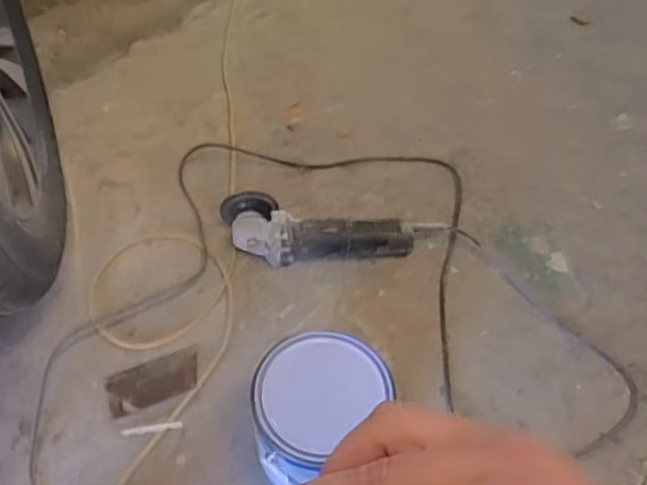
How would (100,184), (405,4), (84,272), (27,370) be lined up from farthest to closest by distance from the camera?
(405,4) > (100,184) > (84,272) > (27,370)

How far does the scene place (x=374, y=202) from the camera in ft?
3.500

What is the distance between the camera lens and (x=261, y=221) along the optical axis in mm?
954

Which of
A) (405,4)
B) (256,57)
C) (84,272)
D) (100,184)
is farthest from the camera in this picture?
(405,4)

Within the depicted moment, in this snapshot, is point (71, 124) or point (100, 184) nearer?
point (100, 184)

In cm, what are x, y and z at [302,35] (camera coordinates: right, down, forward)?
(-4.6, -45.9, 139.4)

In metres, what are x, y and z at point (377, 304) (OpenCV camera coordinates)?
(0.080, 0.093, 0.940)

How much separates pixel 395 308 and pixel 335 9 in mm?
838

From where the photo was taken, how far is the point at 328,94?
1.262 metres

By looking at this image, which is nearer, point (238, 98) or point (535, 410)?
point (535, 410)

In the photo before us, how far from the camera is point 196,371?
0.850 metres

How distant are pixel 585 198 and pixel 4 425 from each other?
3.131 feet

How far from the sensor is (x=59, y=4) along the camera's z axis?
143.9 cm

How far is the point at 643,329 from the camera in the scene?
91.8 cm

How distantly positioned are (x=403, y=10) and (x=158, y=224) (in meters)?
0.803

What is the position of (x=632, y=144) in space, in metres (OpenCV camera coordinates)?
(0.572, -0.182, 1.180)

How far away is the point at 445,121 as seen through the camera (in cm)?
121.5

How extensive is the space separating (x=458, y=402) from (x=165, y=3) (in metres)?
1.145

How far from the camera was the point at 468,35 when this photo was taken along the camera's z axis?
1371mm

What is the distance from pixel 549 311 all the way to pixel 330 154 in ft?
1.513

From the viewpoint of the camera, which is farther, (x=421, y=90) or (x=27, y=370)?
(x=421, y=90)

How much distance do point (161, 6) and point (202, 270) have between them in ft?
2.619

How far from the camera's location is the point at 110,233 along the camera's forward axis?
1.007m
